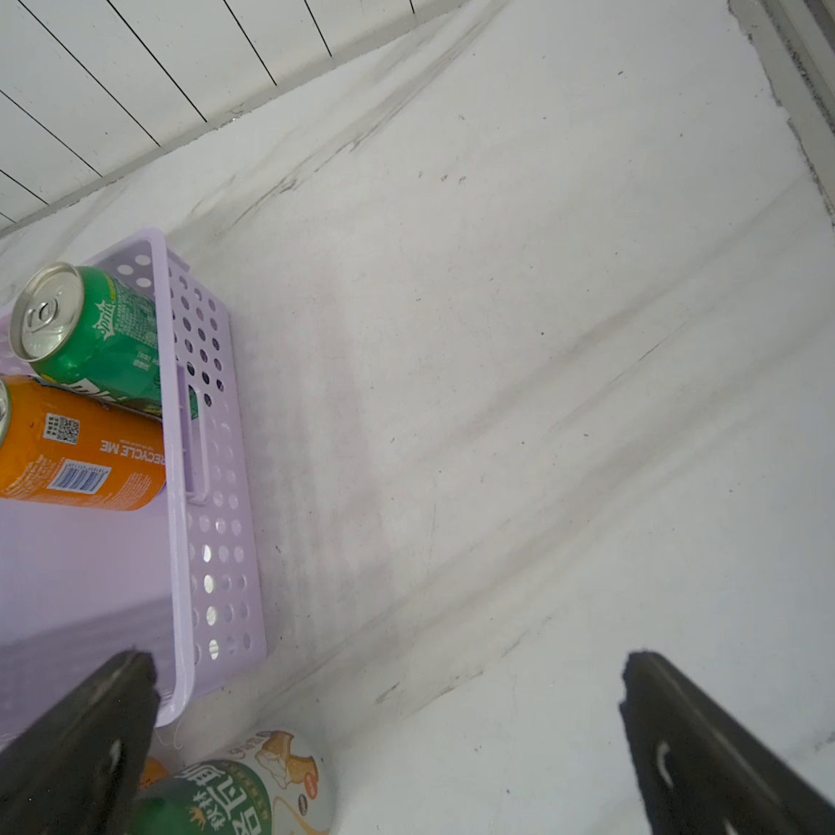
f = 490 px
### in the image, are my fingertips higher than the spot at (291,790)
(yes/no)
yes

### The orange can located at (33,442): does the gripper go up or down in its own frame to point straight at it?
down

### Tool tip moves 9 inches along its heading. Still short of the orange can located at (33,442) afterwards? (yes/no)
no

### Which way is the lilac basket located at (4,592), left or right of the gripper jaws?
left

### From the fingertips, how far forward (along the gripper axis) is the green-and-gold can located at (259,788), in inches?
2.4 inches

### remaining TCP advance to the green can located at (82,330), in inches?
7.1 inches

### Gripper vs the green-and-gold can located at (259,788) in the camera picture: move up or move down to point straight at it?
down

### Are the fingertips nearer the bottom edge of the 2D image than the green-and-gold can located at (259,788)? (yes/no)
no

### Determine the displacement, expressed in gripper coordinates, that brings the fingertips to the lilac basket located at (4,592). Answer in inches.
left by 11.8 inches; down by 8.0 inches; forward by 8.2 inches

